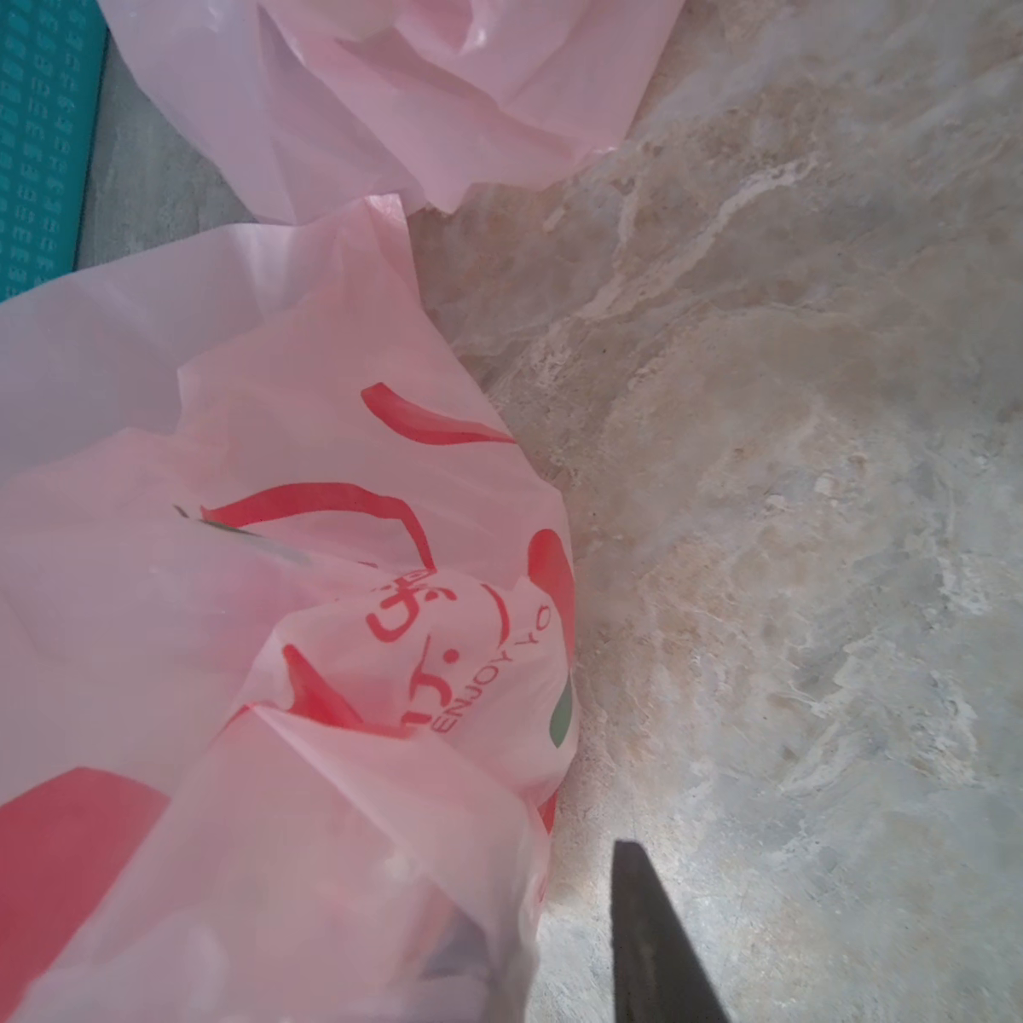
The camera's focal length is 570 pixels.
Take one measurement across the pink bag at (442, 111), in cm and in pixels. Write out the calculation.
Real size ≈ 16.1 cm
Opposite edges: (162, 111), (635, 111)
Size in the image = 635 - 162 = 473 px
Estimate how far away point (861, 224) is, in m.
0.196
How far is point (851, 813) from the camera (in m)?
0.200
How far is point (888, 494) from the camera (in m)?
0.193
